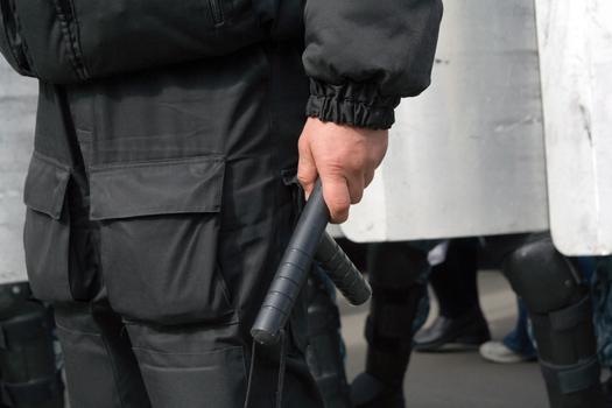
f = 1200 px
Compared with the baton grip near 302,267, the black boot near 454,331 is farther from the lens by 6.2 feet.
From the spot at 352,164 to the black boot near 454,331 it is 6.4 feet.
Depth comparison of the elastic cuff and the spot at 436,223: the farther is the spot at 436,223.
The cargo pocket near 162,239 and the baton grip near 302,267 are 0.6 feet apart.
